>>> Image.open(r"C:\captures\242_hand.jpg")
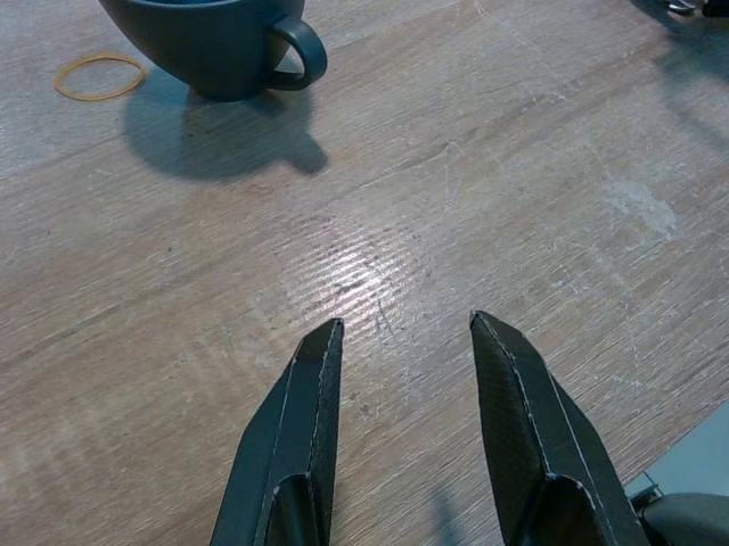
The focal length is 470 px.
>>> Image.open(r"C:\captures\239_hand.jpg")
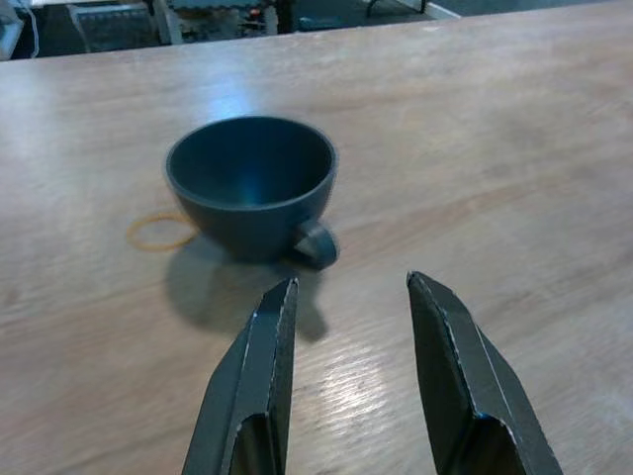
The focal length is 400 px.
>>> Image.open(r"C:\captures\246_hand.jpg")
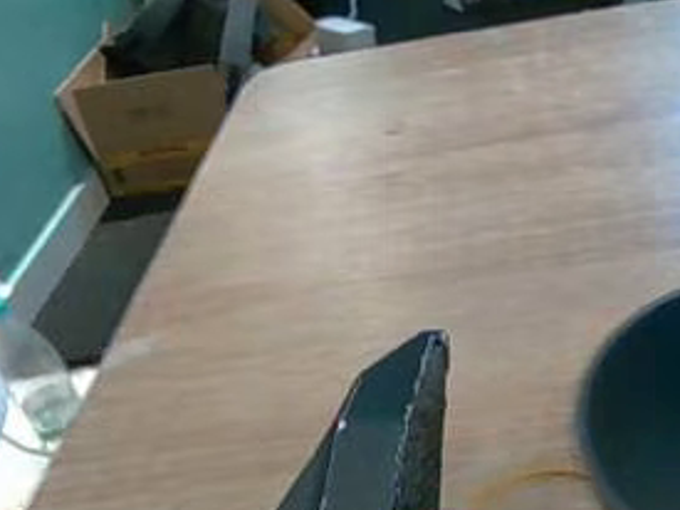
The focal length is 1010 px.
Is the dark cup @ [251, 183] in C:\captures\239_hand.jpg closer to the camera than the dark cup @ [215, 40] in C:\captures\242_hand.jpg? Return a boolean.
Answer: false
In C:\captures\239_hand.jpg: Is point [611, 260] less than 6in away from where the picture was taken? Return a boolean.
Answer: false
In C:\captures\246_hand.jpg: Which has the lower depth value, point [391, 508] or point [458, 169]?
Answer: point [391, 508]
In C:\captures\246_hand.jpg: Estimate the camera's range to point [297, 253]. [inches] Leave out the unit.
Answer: 17.6
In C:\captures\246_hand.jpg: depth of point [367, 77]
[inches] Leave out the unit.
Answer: 22.9
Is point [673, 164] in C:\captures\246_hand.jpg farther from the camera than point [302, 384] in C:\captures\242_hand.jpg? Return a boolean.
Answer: true
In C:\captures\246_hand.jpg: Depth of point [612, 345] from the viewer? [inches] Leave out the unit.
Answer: 9.4
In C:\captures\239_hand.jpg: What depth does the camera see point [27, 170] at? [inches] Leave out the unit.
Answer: 12.6
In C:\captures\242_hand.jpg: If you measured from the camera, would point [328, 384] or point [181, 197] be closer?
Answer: point [328, 384]
